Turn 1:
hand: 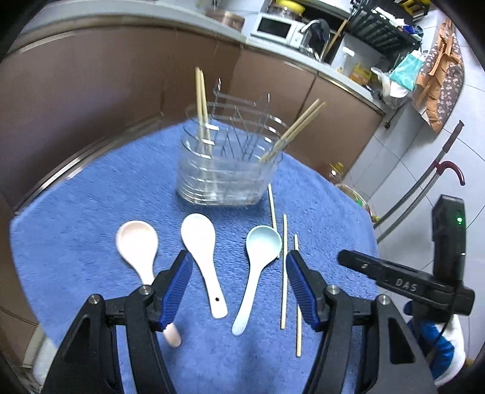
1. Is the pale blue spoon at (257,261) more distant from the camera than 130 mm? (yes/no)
yes
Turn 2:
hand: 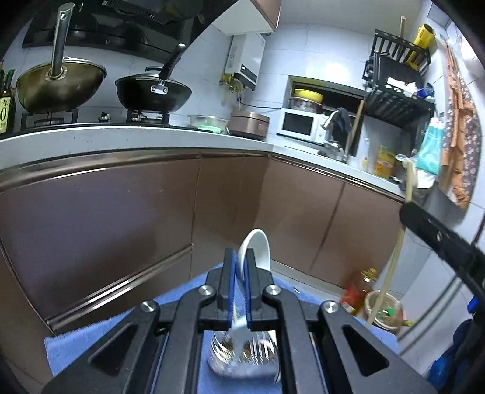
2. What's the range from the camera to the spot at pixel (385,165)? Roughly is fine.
roughly 1096 mm
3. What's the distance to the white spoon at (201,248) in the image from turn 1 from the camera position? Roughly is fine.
roughly 223 mm
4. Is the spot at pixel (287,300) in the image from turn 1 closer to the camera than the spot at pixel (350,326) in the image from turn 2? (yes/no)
no
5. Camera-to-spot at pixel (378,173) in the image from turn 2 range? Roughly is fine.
roughly 1140 mm
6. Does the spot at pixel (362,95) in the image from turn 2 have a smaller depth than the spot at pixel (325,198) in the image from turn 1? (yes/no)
no
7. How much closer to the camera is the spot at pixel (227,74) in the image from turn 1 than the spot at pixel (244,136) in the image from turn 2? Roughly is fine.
557 mm
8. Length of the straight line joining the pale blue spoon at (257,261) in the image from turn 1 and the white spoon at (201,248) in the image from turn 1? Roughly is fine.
roughly 75 mm
